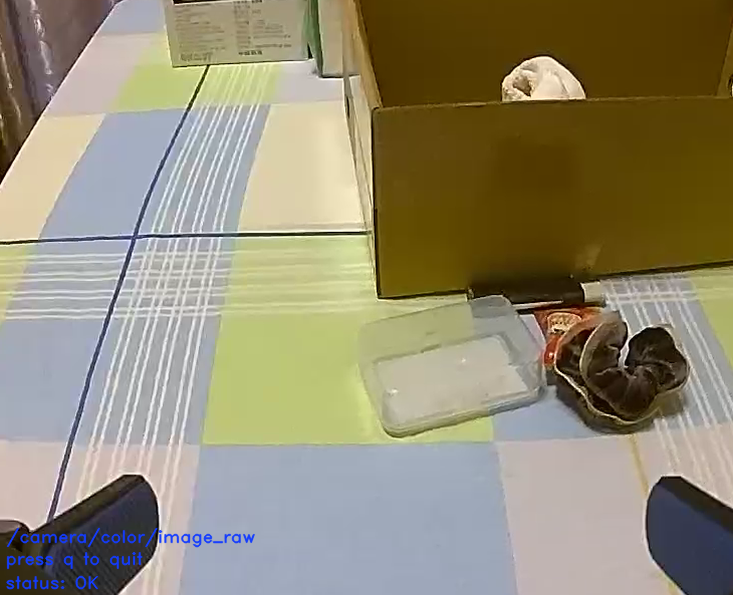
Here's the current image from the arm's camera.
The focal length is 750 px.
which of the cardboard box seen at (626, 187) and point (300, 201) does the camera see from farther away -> point (300, 201)
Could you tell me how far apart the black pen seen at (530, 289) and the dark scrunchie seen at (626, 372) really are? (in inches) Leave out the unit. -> 3.8
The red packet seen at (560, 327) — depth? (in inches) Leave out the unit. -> 15.7
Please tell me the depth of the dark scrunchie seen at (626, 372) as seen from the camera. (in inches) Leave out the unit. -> 13.9
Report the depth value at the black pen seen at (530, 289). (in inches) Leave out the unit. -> 17.1
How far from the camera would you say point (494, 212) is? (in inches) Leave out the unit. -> 15.9
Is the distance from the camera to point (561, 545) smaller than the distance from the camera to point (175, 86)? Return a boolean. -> true
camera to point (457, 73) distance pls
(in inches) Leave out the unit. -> 22.4
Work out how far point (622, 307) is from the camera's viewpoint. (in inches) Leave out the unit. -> 17.0
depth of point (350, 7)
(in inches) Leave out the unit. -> 17.7
